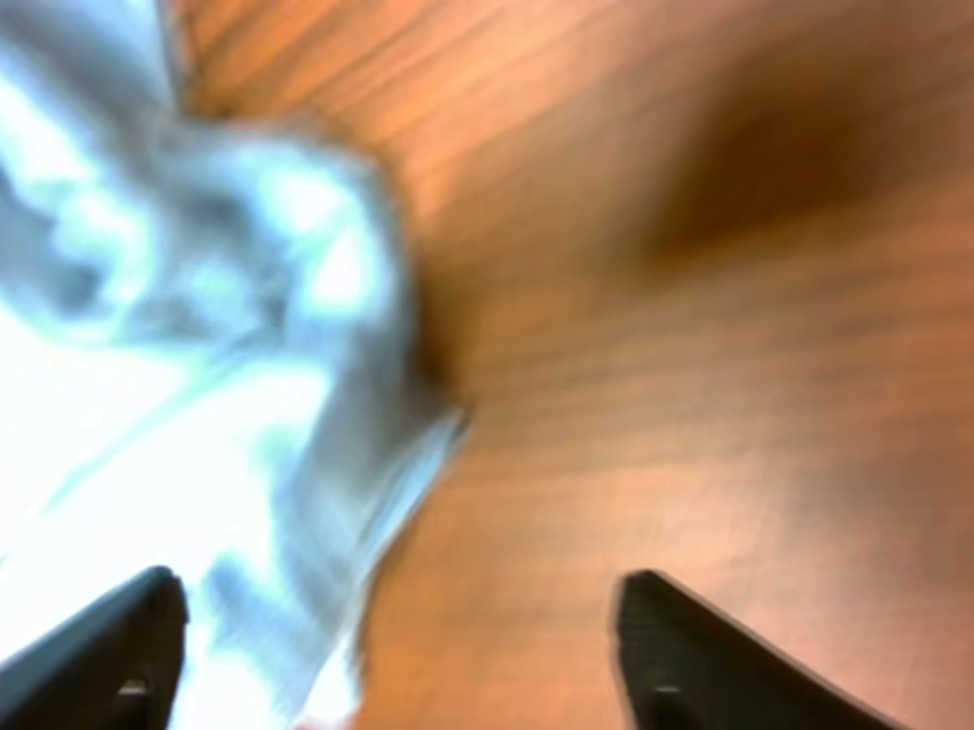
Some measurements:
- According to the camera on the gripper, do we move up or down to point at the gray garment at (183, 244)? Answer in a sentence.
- Aiming the end effector at the gray garment requires, in the camera image, a move up.
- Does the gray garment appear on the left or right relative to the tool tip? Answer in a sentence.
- To reach the gray garment, the hand has to go left.
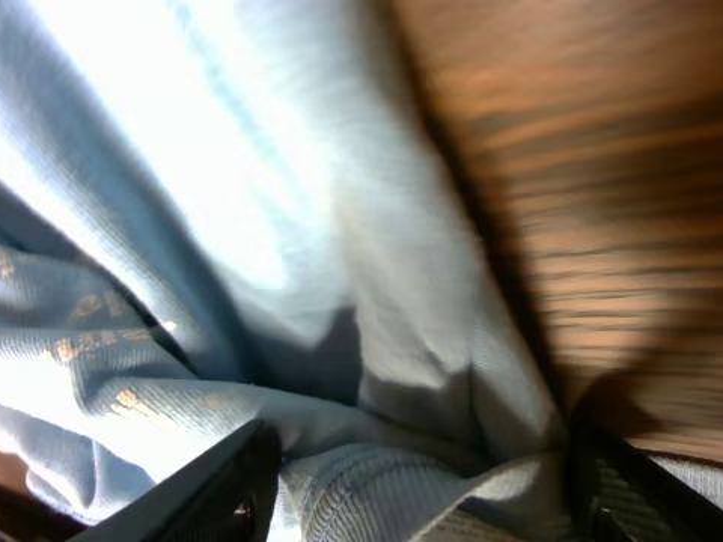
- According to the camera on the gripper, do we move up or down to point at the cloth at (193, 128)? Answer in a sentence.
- Aiming the end effector at the cloth at (193, 128) requires, in the camera image, a move up.
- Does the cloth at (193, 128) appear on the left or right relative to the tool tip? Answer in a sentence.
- To reach the cloth at (193, 128), the hand has to go left.
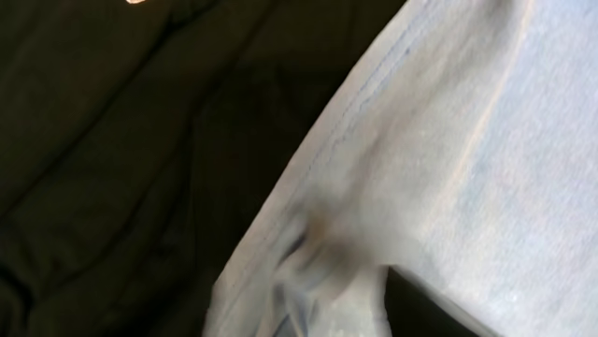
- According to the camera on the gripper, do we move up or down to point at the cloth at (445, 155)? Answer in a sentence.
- Aiming the end effector at the cloth at (445, 155) requires, in the camera image, a move up.
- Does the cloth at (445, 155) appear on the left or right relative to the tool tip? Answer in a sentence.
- To reach the cloth at (445, 155), the hand has to go right.
